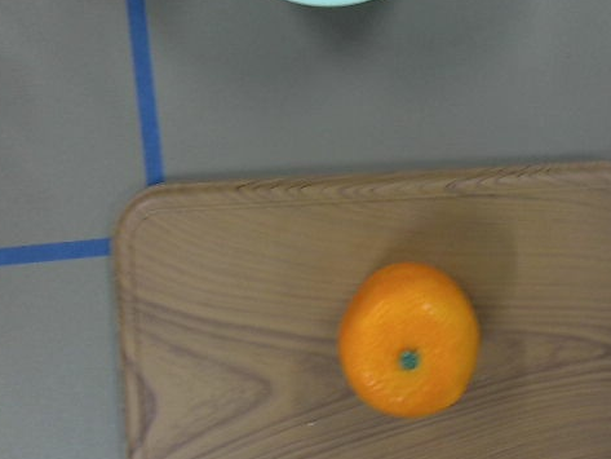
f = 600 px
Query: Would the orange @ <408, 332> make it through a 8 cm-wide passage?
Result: Yep.
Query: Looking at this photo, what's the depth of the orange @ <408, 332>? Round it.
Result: 26 cm.
